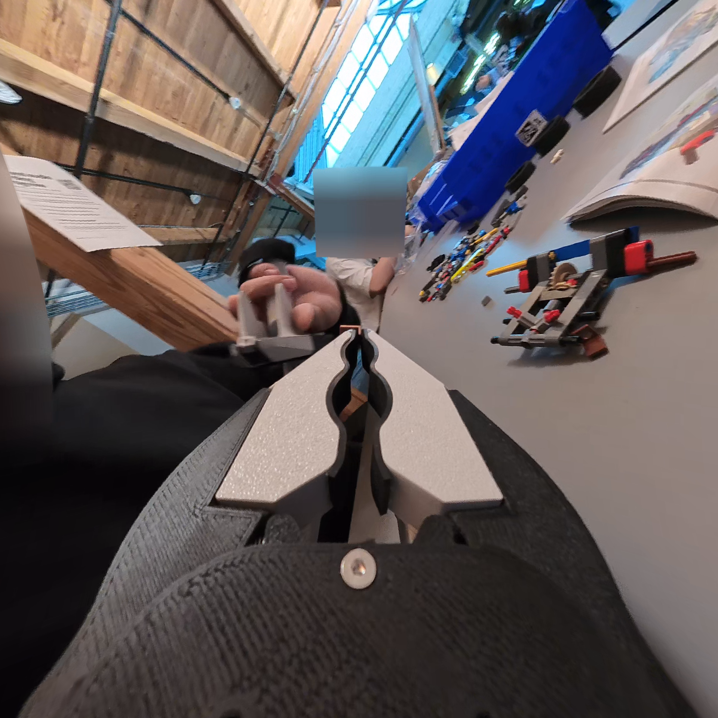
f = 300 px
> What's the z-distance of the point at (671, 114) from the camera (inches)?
8
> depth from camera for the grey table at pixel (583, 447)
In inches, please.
5
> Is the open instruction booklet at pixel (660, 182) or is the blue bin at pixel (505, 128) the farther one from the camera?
blue bin
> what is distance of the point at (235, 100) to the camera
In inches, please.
138
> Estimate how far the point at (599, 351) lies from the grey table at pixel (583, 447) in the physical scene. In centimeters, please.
5
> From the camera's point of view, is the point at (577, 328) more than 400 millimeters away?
No
